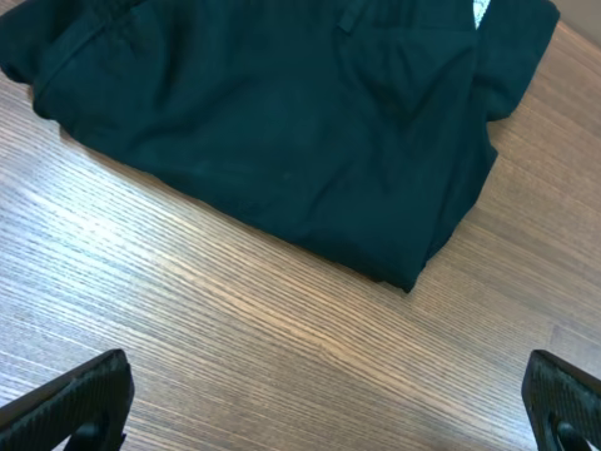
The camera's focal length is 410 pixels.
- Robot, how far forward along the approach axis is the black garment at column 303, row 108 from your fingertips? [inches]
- 7.3 in
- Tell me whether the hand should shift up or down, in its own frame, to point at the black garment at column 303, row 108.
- up
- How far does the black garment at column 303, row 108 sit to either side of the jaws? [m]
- left: 0.016 m
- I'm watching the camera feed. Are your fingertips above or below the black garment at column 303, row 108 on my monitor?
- below
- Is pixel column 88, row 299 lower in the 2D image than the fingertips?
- no
